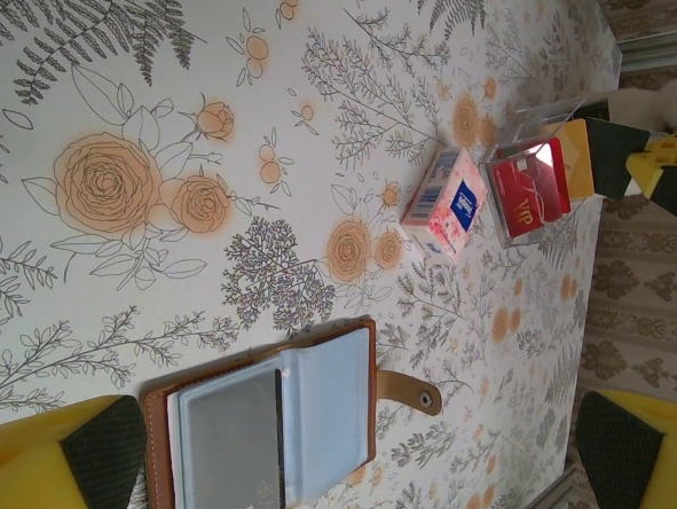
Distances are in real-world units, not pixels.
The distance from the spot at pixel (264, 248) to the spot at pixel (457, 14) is twenty-six centimetres.
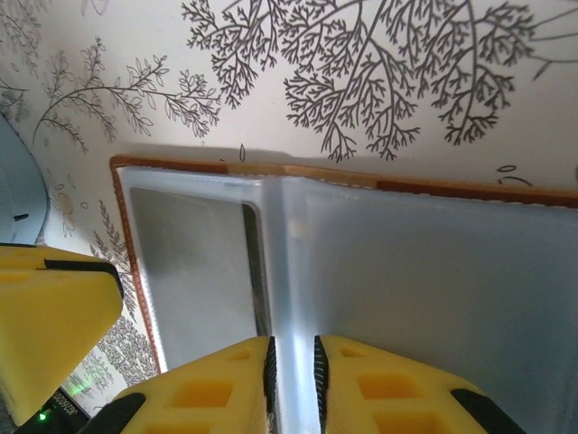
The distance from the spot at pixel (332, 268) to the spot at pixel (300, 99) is four centimetres.
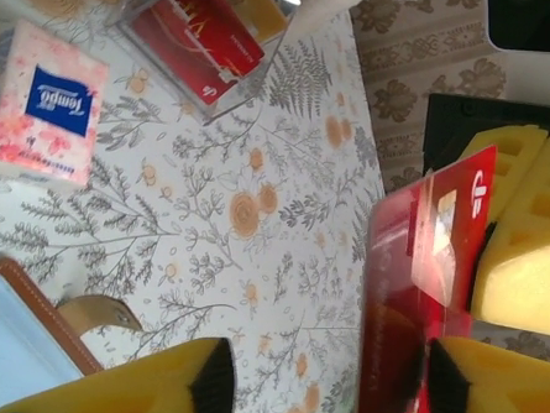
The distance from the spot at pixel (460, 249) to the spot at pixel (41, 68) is twenty-three centimetres.
